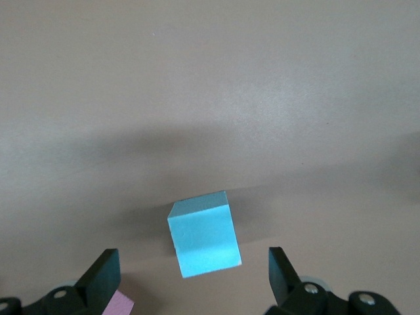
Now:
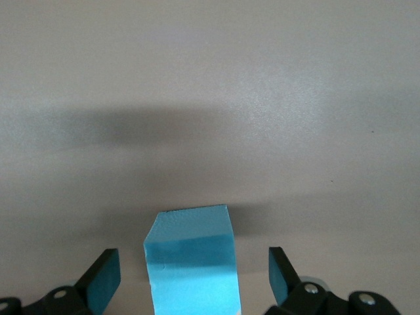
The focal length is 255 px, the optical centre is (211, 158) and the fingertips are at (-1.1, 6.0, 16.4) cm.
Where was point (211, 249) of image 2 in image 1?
[215, 217]
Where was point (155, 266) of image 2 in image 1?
[177, 233]
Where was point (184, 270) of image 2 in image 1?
[197, 234]
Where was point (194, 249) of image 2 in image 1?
[203, 219]
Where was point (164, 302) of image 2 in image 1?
[186, 260]
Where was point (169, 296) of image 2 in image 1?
[189, 255]
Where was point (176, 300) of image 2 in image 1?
[194, 258]
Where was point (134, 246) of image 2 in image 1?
[159, 230]
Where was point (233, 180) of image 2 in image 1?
[227, 171]
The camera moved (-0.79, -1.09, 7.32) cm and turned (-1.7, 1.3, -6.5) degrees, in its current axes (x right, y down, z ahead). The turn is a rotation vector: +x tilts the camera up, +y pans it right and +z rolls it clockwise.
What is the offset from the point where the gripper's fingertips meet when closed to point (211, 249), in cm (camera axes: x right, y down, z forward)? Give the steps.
In image 1: (215, 217)
Lens distortion: small
Without the rotation = (215, 217) rotated by (1.7, -1.3, 6.5) degrees = (203, 209)
Shift in y = 209 - 249 = -40 px
Pixels from centre = 209 - 158 = 51 px
Depth = (focal length × move down - pixels from centre × move ahead) / shift = (255 × (-1.09) - 51 × 7.32) / (-40) = (-277.95 - 373.32) / (-40) = -651.27 / (-40) = 16.3 cm
Right of the camera = (x - centre x) × depth / focal length = (211 - 211) × 16.3 / 255 = 0.0 cm
Down from the camera = (y - centre y) × depth / focal length = (249 - 158) × 16.3 / 255 = 5.8 cm
Offset = (right, down, depth) - fingertips = (0.0, 5.8, 16.3) - (-1.1, 6.0, 16.4) = (1.1, -0.2, -0.1) cm
Between the fingers? yes
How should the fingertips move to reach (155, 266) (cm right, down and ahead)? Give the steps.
In image 1: (177, 233)
Lens distortion: small
Without the rotation = (177, 233) rotated by (1.7, -1.3, 6.5) degrees = (164, 220)
Shift in y = 220 - 266 = -46 px
Pixels from centre = 220 - 158 = 62 px
Depth = (focal length × move down - pixels from centre × move ahead) / shift = (255 × (-1.09) - 62 × 7.32) / (-46) = (-277.95 - 453.84) / (-46) = -731.79 / (-46) = 15.9 cm
Right of the camera = (x - centre x) × depth / focal length = (155 - 211) × 15.9 / 255 = -3.5 cm
Down from the camera = (y - centre y) × depth / focal length = (266 - 158) × 15.9 / 255 = 6.7 cm
Offset = (right, down, depth) - fingertips = (-3.5, 6.7, 15.9) - (-1.1, 6.0, 16.4) = (-2.4, 0.7, -0.5) cm
Between the fingers? maybe
